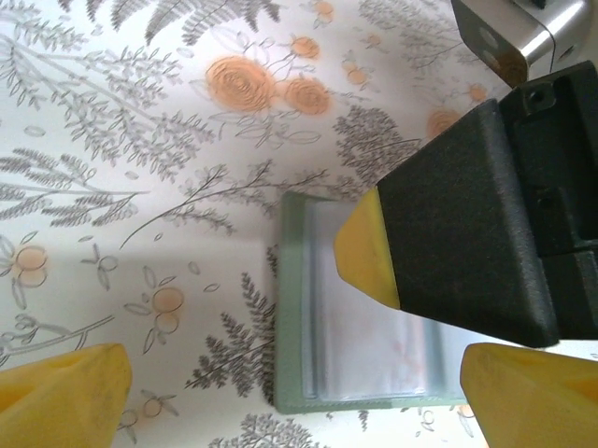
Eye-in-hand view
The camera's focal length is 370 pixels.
(1) Are you pointing at the sage-green card holder at (351, 352) closely enough that the miss is under 4.5 centimeters?
Solution: No
(2) Would the sage-green card holder at (351, 352) remain out ahead of the end effector after it moves 3 centimeters forward?
Solution: Yes
